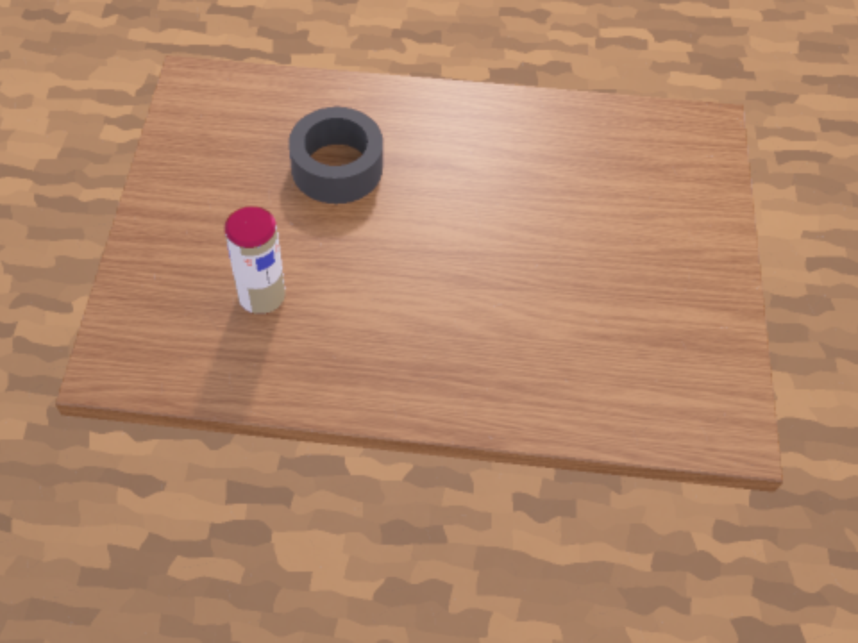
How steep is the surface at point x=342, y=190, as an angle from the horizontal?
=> 90°
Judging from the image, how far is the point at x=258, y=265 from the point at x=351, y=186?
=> 19.8 centimetres
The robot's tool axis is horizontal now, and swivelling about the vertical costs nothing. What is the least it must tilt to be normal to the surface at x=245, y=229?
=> 90°
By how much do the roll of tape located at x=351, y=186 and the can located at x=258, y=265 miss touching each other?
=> 12.2 centimetres
